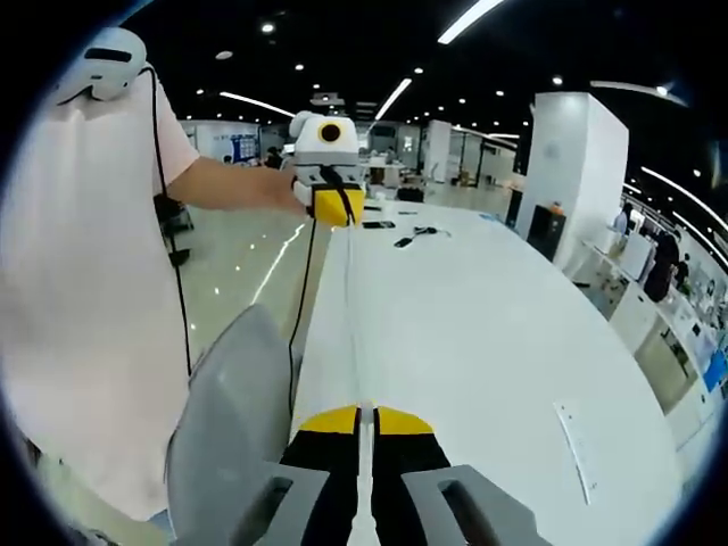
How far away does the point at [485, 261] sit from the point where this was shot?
0.957 m
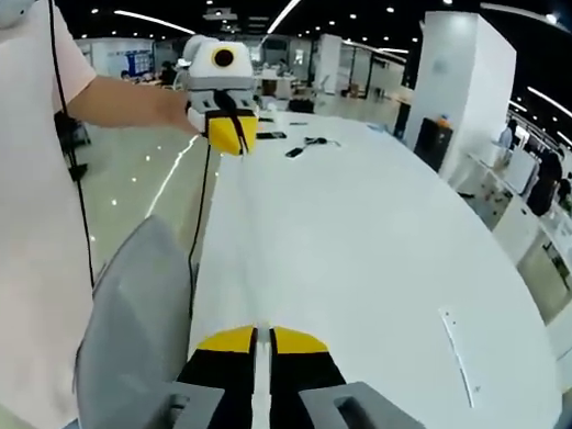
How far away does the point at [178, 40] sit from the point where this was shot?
4.536 m
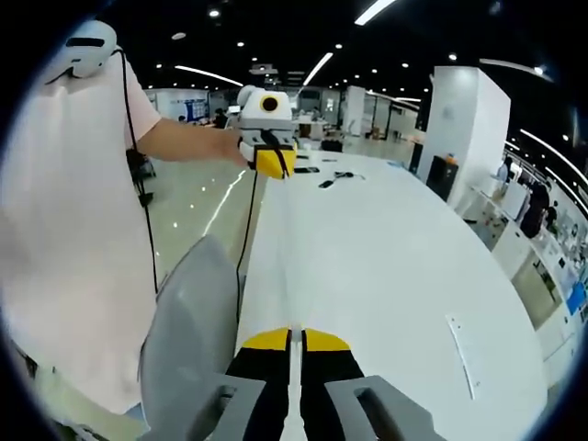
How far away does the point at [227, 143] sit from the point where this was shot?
0.337 m
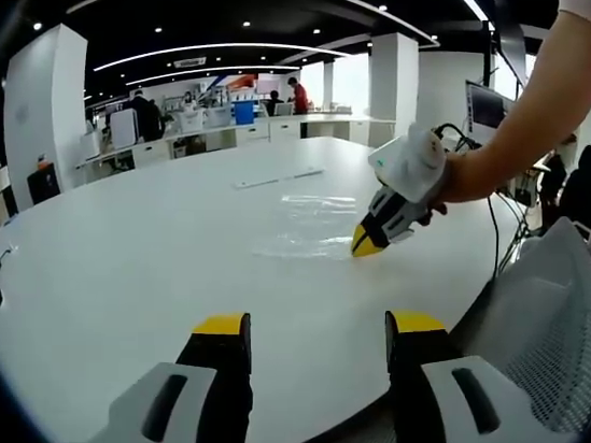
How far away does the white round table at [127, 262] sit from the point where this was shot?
0.328 m
